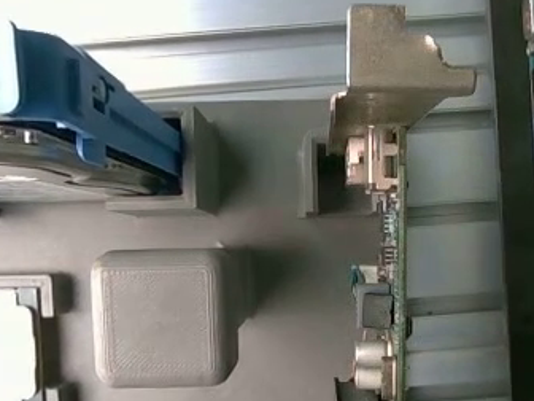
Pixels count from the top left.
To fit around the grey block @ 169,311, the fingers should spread 3.1 centimeters.
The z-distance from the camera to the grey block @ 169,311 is 12.9 centimeters.
